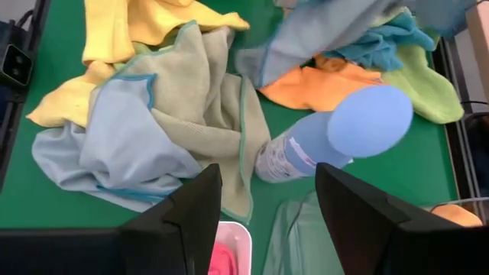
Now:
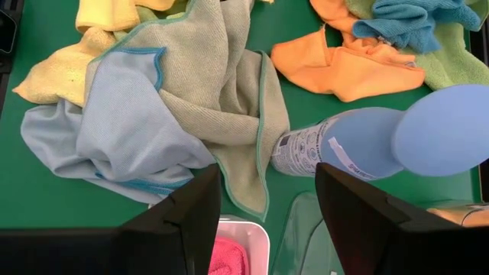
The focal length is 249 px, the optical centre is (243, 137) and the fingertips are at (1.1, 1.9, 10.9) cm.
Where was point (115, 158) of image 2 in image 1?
[113, 167]
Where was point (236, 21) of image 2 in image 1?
[216, 49]
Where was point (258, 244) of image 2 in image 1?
[245, 247]
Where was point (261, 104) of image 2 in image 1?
[242, 119]
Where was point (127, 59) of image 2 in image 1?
[124, 85]
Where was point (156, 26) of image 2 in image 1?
[149, 57]
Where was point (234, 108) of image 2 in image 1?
[219, 124]
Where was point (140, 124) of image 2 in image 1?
[135, 138]
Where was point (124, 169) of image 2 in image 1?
[121, 177]
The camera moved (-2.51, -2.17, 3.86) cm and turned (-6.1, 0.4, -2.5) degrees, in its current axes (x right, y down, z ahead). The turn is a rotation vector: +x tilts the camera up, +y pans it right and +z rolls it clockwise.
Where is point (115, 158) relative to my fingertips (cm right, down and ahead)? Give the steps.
Match in image 1: (113, 167)
Lens distortion: small
With the camera's turn undone = (113, 167) rotated by (6.1, -0.4, 2.5) degrees = (111, 135)
Disparity in y = 135 - 158 = -23 px
Pixels from centre = 135 - 137 = -2 px
Depth = (focal length × move down - pixels from centre × move ahead) / disparity = (249 × (-2.17) - (-2) × 3.86) / (-23) = (-540.33 - (-7.72)) / (-23) = -532.61 / (-23) = 23.2 cm
Right of the camera = (x - centre x) × depth / focal length = (115 - 243) × 23.2 / 249 = -11.9 cm
Down from the camera = (y - centre y) × depth / focal length = (158 - 137) × 23.2 / 249 = 2.0 cm
Offset = (right, down, depth) - fingertips = (-11.9, 2.0, 23.2) - (1.1, 1.9, 10.9) = (-13.0, 0.1, 12.3) cm
Would the fingertips close on that exact spot? no
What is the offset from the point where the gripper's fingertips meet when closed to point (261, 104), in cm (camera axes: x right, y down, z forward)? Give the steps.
Match in image 1: (242, 119)
Lens distortion: small
With the camera's turn undone = (242, 119) rotated by (6.1, -0.4, 2.5) degrees = (242, 92)
Disparity in x = 242 - 261 = -19 px
Pixels from centre = 242 - 243 = -1 px
Depth = (focal length × move right - pixels from centre × move ahead) / disparity = (249 × (-2.51) - (-1) × 3.86) / (-19) = (-624.99 - (-3.86)) / (-19) = -621.13 / (-19) = 32.7 cm
Right of the camera = (x - centre x) × depth / focal length = (261 - 243) × 32.7 / 249 = 2.4 cm
Down from the camera = (y - centre y) × depth / focal length = (104 - 137) × 32.7 / 249 = -4.3 cm
Offset = (right, down, depth) - fingertips = (2.4, -4.3, 32.7) - (1.1, 1.9, 10.9) = (1.3, -6.2, 21.8) cm
Would the fingertips close on that exact spot? no
